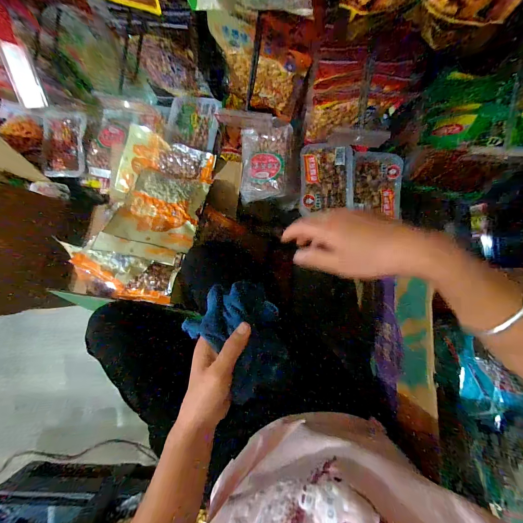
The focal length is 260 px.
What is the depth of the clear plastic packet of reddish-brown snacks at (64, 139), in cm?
69.1
